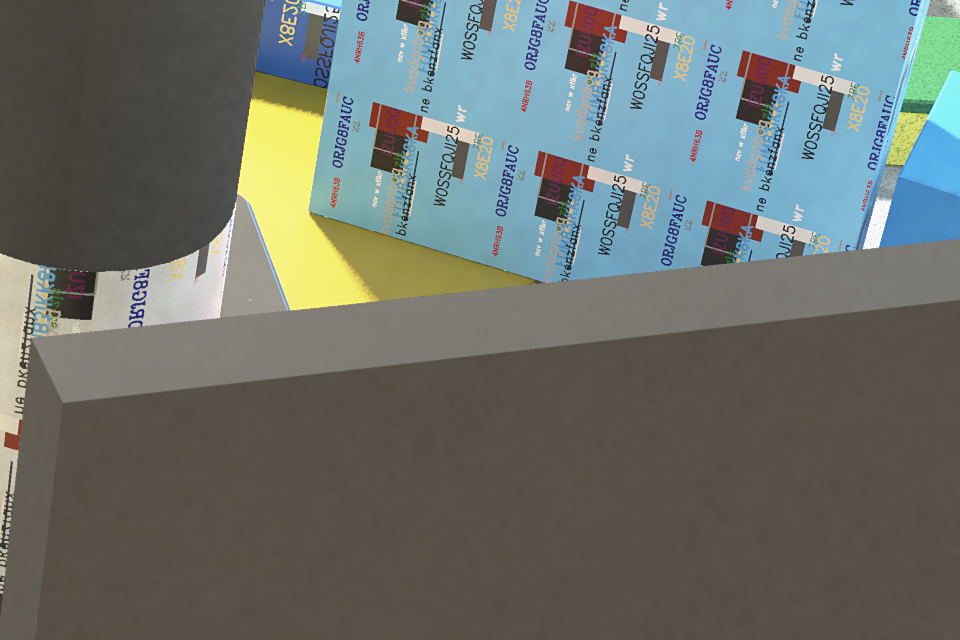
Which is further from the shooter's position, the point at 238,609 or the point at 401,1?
the point at 401,1

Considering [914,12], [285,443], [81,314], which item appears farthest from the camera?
[914,12]

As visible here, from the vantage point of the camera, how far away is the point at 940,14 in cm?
147.4

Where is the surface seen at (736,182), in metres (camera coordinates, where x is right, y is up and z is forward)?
(0.087, 0.047, 1.222)

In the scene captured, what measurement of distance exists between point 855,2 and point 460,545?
1.646ft

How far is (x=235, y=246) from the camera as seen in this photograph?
1.240 metres

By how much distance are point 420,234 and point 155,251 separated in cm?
31.4

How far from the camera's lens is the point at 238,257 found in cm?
123.5

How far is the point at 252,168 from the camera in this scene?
1.296 m

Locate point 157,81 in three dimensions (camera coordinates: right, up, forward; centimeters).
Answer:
(-8.3, 6.2, 92.9)

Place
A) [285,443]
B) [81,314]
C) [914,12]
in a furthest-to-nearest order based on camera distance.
[914,12] > [81,314] > [285,443]

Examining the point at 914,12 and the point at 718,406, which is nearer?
the point at 718,406

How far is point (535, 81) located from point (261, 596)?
1.790 feet

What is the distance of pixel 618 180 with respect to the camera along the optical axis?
1235mm

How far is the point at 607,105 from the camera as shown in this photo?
4.005ft

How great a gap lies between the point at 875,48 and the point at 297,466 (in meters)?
0.538

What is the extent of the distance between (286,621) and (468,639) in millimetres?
43

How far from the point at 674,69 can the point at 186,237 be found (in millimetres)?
285

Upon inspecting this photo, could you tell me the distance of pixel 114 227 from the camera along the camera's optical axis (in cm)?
95.2

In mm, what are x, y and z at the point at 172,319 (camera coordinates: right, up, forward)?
(-84, 0, 983)

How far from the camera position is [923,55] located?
1381 millimetres

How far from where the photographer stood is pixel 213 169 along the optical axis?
3.158ft

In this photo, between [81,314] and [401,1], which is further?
[401,1]
